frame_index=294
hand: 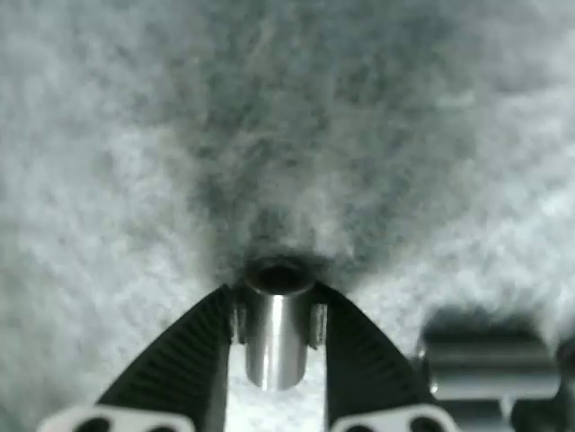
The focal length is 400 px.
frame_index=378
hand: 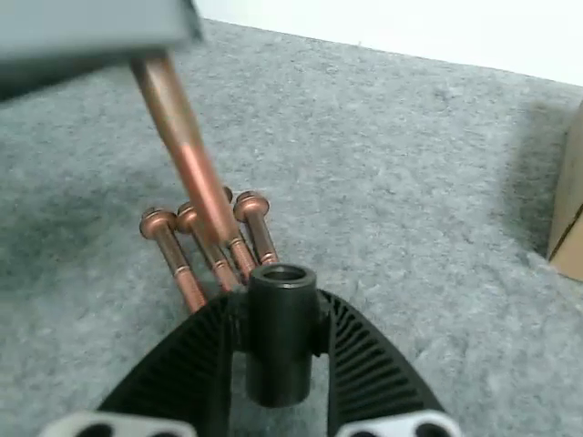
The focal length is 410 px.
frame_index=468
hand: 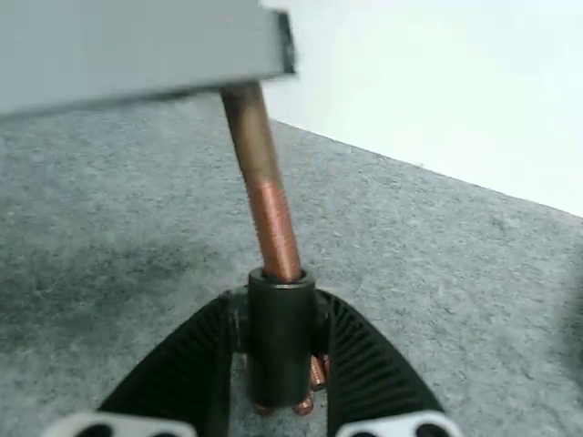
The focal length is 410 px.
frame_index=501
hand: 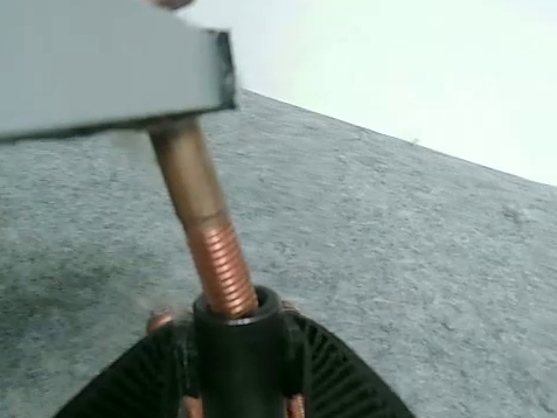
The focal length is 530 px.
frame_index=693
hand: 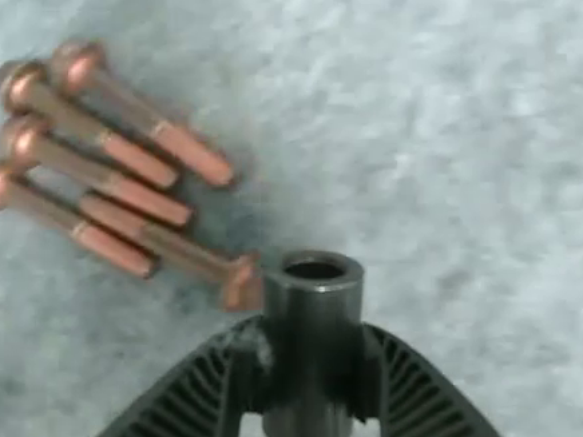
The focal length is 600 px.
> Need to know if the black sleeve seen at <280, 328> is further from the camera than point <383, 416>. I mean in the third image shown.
Yes
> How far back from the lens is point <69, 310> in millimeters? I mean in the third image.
226 millimetres
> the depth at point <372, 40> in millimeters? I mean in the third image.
459 millimetres
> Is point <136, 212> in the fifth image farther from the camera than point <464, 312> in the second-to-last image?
No
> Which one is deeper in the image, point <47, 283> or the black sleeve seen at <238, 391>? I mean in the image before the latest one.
Point <47, 283>
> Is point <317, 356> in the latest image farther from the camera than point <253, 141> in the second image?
No
